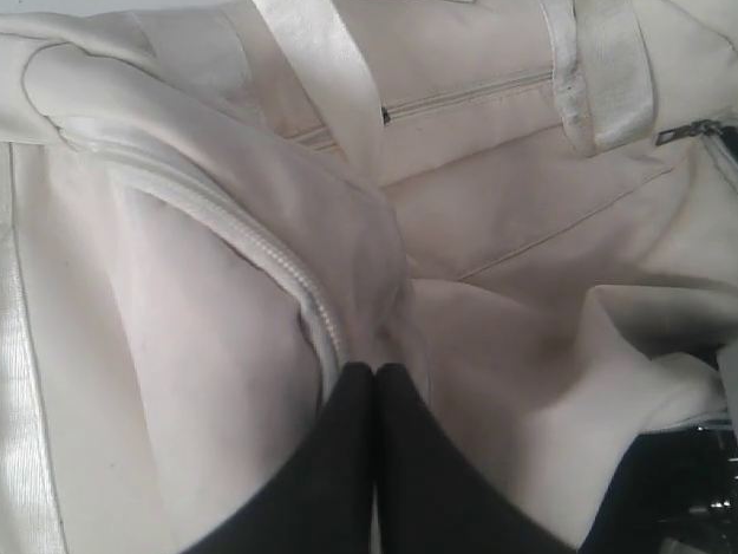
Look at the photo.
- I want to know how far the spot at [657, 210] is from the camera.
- The spot at [657, 210] sits about 361 mm away.
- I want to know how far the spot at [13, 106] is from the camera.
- The spot at [13, 106] sits about 161 mm away.
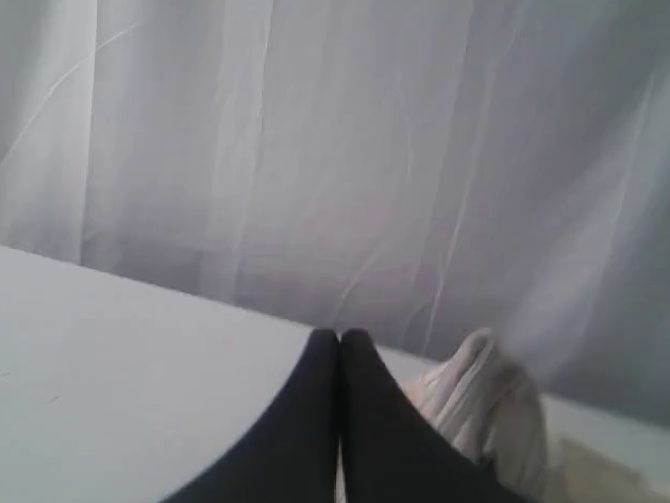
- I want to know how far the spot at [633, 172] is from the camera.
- The spot at [633, 172] sits about 693 mm away.
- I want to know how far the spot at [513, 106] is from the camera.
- The spot at [513, 106] sits about 701 mm away.
